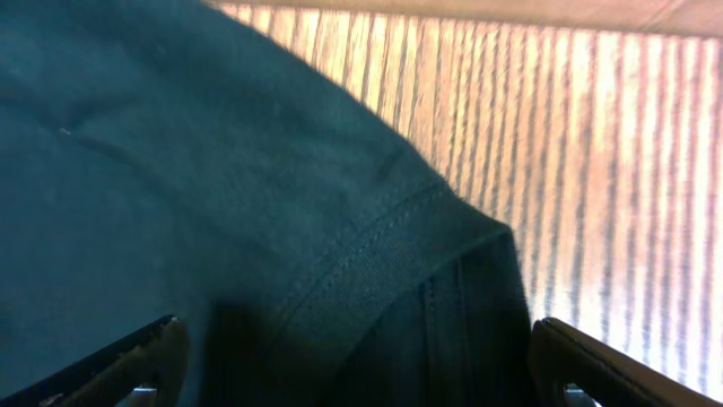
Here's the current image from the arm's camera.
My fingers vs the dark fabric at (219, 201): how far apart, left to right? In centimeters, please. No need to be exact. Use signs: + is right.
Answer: -4
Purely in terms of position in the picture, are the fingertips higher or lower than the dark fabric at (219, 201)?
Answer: lower
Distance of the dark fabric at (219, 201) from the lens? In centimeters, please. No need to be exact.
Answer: 12
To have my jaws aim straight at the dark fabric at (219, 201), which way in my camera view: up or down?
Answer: up
